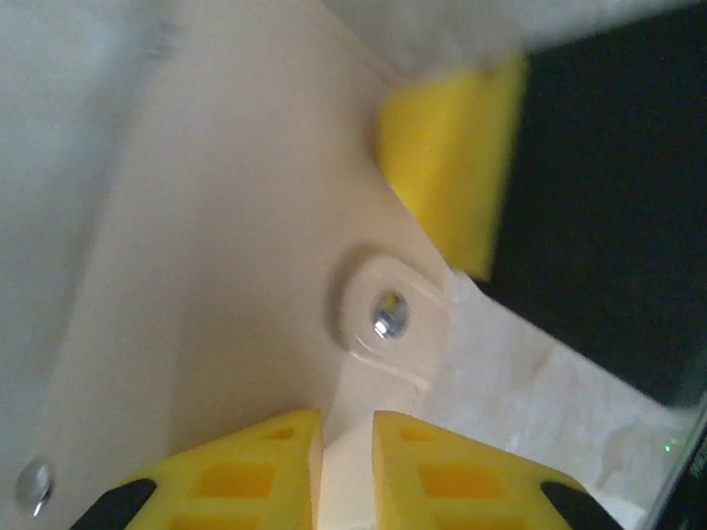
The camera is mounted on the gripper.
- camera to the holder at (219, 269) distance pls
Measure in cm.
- 10 centimetres
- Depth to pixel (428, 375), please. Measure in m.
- 0.14 metres
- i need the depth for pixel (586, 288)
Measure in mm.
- 65 millimetres
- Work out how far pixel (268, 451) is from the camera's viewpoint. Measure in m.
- 0.07 metres
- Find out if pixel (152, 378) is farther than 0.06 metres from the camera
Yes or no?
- Yes
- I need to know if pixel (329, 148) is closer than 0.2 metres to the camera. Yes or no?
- Yes
